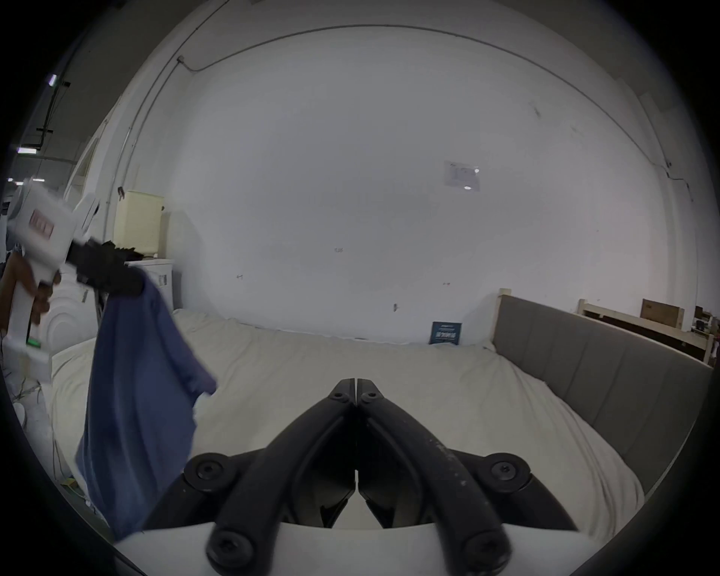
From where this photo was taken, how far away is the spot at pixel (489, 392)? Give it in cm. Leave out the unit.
57.3

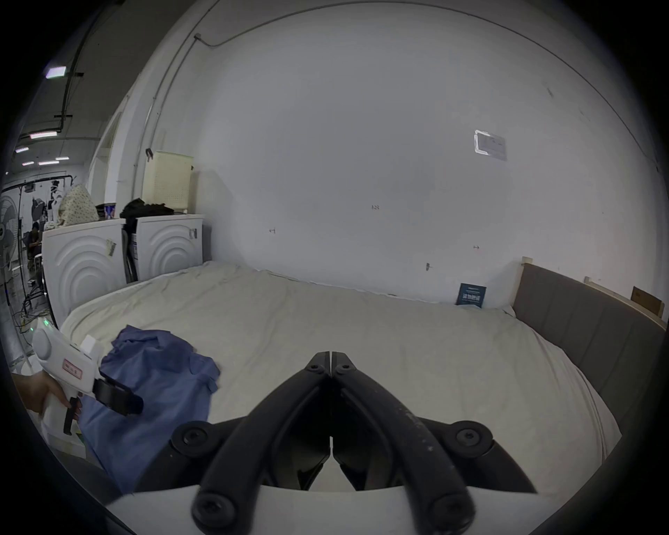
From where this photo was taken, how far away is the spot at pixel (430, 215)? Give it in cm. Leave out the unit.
96.8

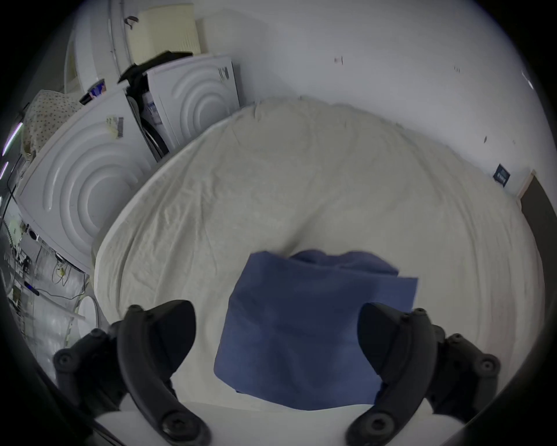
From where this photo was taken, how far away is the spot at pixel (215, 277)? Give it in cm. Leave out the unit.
22.0

